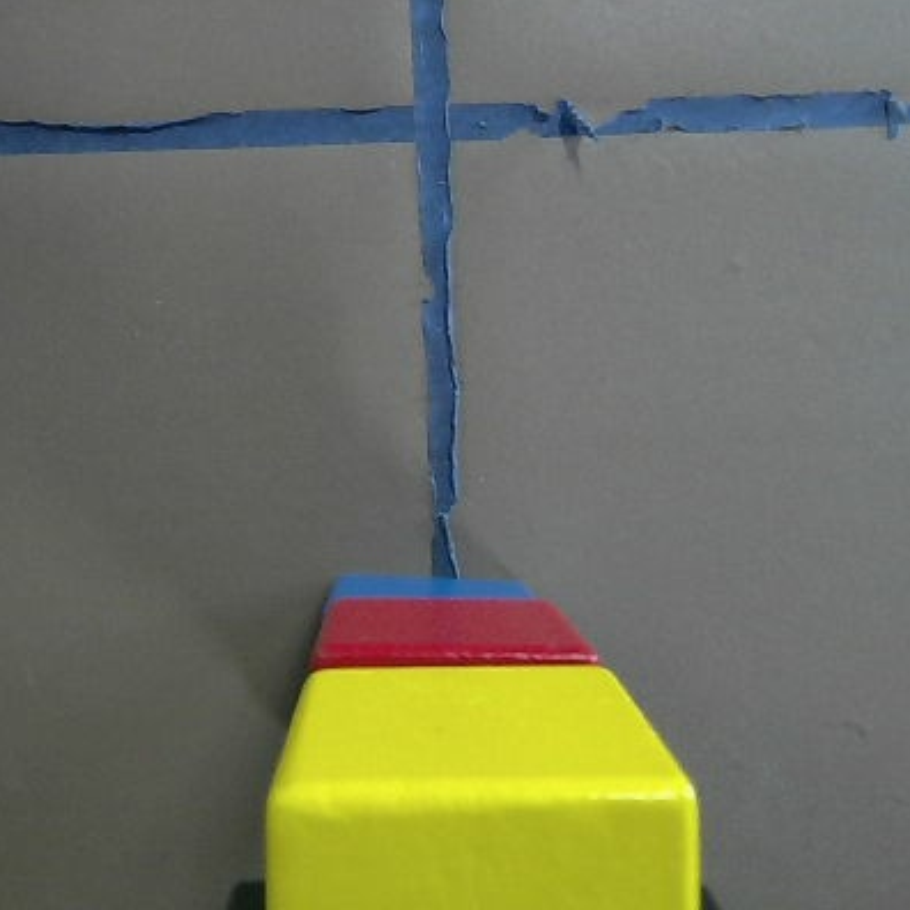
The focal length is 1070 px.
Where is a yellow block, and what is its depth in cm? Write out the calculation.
Pixel: (511, 784)
Edges: (272, 788), (690, 788)
Apparent span = 690 - 272 = 418 px
Real span ~ 5.5 cm
Depth = focal length * real span / apparent span = 1070 * 5.5 / 418 = 14.1 cm
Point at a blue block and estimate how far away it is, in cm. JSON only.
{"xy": [361, 587], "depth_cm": 26.8}
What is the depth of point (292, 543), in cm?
28.3
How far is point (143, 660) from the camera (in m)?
0.281
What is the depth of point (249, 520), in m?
0.283
